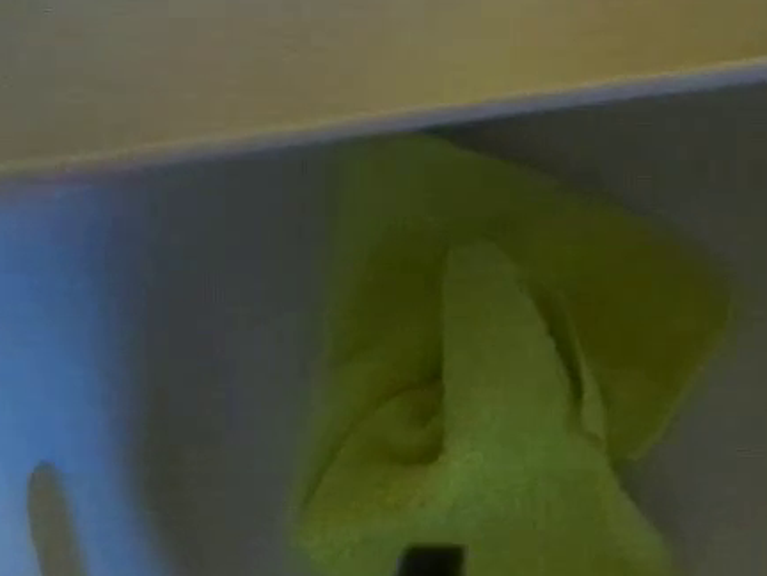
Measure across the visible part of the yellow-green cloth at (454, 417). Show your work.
Real span ≈ 12.7 cm
Opposite edges: (319, 390), (641, 454)
Span in pixels = √((641 - 319)² + (454 - 390)²) = 328 px
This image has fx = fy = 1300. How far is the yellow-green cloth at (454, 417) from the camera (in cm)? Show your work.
Depth = focal length · real span / span in pixels = 1300 · 12.7 / 328 = 50.3 cm
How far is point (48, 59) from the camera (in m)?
0.497
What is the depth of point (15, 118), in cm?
50.4
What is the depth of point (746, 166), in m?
0.494
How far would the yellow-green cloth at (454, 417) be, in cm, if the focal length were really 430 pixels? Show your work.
Depth = focal length · real span / span in pixels = 430 · 12.7 / 328 = 16.6 cm
